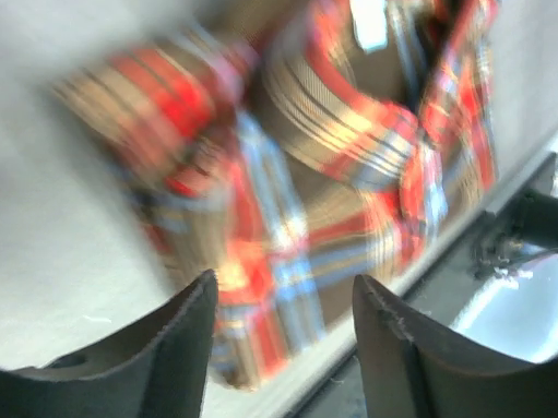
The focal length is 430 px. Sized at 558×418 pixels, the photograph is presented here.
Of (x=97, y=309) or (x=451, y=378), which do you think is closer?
(x=451, y=378)

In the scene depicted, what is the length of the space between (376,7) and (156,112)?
13.2 cm

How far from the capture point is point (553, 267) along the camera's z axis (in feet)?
2.23

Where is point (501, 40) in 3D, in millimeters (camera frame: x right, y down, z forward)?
(202, -153, 383)

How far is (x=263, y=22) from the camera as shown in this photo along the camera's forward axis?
19.2 cm

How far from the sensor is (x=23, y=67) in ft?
0.55

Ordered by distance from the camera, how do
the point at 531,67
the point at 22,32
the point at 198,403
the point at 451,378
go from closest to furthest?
the point at 451,378
the point at 198,403
the point at 22,32
the point at 531,67

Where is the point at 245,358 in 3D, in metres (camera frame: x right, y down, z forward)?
(-0.020, 0.089, 0.253)

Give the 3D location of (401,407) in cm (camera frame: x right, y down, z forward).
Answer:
(2.5, 4.1, 8.4)

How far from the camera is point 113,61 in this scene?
186 millimetres

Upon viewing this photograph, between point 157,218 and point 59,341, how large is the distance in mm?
77

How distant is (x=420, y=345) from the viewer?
0.265 feet

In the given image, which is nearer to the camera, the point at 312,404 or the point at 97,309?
the point at 97,309

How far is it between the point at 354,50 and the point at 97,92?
0.420 feet

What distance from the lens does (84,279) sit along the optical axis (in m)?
0.20

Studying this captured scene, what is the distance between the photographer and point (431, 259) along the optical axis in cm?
41.5

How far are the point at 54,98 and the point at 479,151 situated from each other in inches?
12.01

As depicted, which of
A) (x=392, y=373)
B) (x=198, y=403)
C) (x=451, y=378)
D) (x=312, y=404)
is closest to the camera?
(x=451, y=378)

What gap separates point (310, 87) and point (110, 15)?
0.09 m

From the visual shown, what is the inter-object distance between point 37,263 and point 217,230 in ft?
0.26

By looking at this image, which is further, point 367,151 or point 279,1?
point 367,151

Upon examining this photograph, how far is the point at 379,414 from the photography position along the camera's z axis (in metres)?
0.10

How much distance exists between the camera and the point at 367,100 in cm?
19.2
